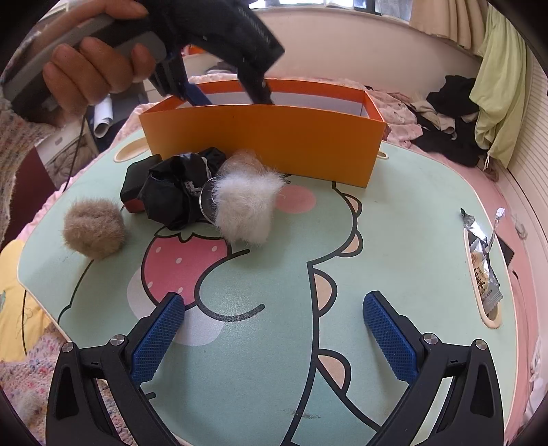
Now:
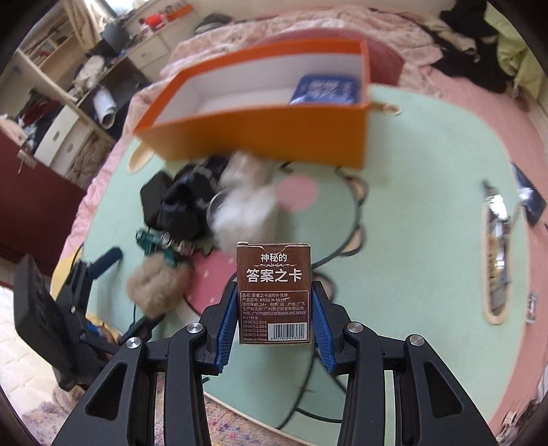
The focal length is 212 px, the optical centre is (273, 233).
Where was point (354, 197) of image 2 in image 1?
[351, 209]
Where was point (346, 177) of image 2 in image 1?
[342, 194]
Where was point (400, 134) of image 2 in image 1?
[388, 172]
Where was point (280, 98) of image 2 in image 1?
hidden
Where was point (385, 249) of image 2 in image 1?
[383, 255]
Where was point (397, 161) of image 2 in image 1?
[387, 189]
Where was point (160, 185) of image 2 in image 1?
[153, 163]
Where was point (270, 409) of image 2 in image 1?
out of view
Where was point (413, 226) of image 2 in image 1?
[406, 238]
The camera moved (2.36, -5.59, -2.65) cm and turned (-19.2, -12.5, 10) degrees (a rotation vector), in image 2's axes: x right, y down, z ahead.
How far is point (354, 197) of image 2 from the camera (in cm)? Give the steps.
Same point in image 1: (351, 209)
Lens distortion: small
Without the rotation = (351, 209) rotated by (19.2, 12.5, -10) degrees = (409, 101)
Parallax in y = 101 - 197 = -96 px
Pixels from centre = 101 - 233 = -132 px
Depth = (focal length * move down - pixels from centre * move ahead) / parallax = (212 * (-5.59) - (-132) * (-2.65)) / (-96) = (-1185.08 - 349.8) / (-96) = -1534.88 / (-96) = 16.0 cm
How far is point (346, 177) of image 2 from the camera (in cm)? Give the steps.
Same point in image 1: (342, 194)
Lens distortion: small
Without the rotation = (342, 194) rotated by (19.2, 12.5, -10) degrees = (396, 83)
Parallax in y = 83 - 177 = -94 px
Pixels from centre = 83 - 233 = -150 px
Depth = (focal length * move down - pixels from centre * move ahead) / parallax = (212 * (-5.59) - (-150) * (-2.65)) / (-94) = (-1185.08 - 397.5) / (-94) = -1582.58 / (-94) = 16.8 cm
